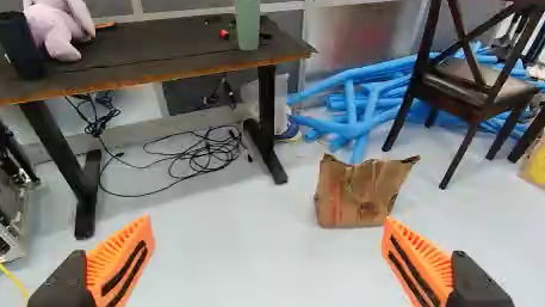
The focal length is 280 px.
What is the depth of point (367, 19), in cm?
174.6
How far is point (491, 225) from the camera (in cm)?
126.2
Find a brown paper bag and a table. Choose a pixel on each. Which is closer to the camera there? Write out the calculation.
Brown paper bag: pixel (351, 197), depth ~ 114.2 cm
Table: pixel (163, 47), depth ~ 103.0 cm
Comparison: 103.0 < 114.2
Answer: table
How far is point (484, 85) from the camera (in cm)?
111.2
